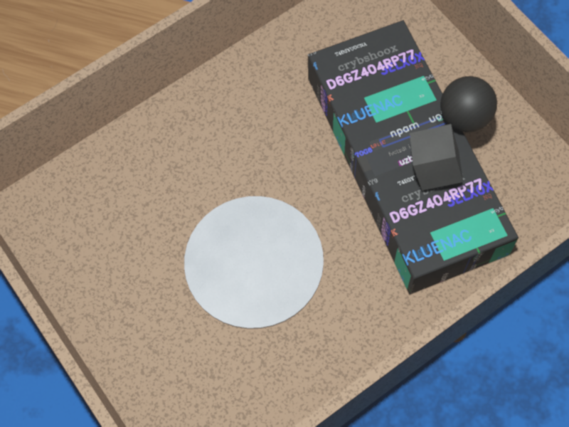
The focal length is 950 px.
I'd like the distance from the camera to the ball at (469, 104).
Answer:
25.7 inches
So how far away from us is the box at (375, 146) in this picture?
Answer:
26.8 inches
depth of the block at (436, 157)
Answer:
25.0 inches
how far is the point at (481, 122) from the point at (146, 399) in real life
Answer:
11.9 inches
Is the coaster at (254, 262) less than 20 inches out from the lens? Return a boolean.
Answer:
False
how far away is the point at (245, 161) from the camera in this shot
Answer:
28.4 inches
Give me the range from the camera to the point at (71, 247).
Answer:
27.6 inches
